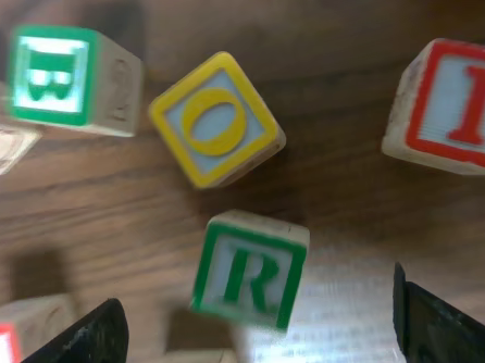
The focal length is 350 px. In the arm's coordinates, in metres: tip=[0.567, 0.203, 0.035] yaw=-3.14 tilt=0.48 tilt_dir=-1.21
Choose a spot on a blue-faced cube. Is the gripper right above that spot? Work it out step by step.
Blue-faced cube: pixel (257, 245)
Spot straight below the gripper: (254, 312)
Offset right in the picture ≈ 0.001 m
Offset up in the picture ≈ 0.020 m
Picture right, in the arm's axes = (cos(yaw), sin(yaw)) = (cos(-3.14), sin(-3.14)) = (-1.000, -0.002)
Picture up, in the arm's axes = (-sin(yaw), cos(yaw)) = (0.002, -1.000)
Move = offset right · picture right + offset up · picture up = 0.001 · (-1.000, -0.002) + 0.020 · (0.002, -1.000) = (-0.001, -0.020) m
Target = tip + move = (0.567, 0.203) + (-0.001, -0.020) = (0.566, 0.183) m
Length of the move = √((-0.001)² + (-0.020)²) = 0.02002 m
Lined up (within 0.02 m)? 0.02002 ≥ 0.02, so no
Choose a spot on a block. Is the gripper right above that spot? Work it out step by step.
Block: pixel (218, 128)
Spot straight below the gripper: (254, 312)
Offset right in the picture ≈ -0.011 m
Offset up in the picture ≈ 0.054 m
Picture right, in the arm's axes = (cos(yaw), sin(yaw)) = (cos(-3.14), sin(-3.14)) = (-1.000, -0.002)
Picture up, in the arm's axes = (-sin(yaw), cos(yaw)) = (0.002, -1.000)
Move = offset right · picture right + offset up · picture up = -0.011 · (-1.000, -0.002) + 0.054 · (0.002, -1.000) = (0.011, -0.054) m
Target = tip + move = (0.567, 0.203) + (0.011, -0.054) = (0.578, 0.149) m
Length of the move = √(0.011² + (-0.054)²) = 0.055 m
Lined up (within 0.02 m)? 0.055 ≥ 0.02, so no
